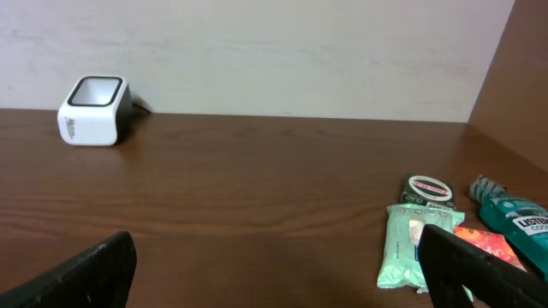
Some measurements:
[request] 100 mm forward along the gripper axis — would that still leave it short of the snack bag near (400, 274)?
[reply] Yes
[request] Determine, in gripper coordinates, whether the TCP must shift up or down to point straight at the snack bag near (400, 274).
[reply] Down
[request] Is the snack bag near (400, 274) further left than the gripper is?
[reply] No
